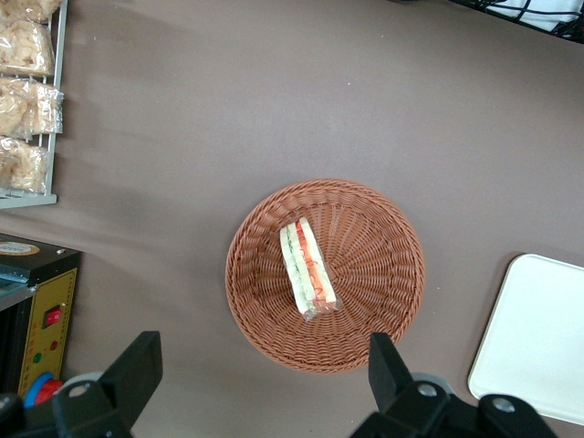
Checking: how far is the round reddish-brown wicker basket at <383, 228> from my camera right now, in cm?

54.4 centimeters, roughly.

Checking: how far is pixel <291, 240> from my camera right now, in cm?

51.9 centimeters, roughly.

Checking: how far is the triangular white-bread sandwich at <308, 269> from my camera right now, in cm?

47.2 centimeters, roughly.

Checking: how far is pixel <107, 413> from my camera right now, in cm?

8.9 centimeters, roughly.

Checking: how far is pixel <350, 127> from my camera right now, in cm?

54.5 centimeters, roughly.

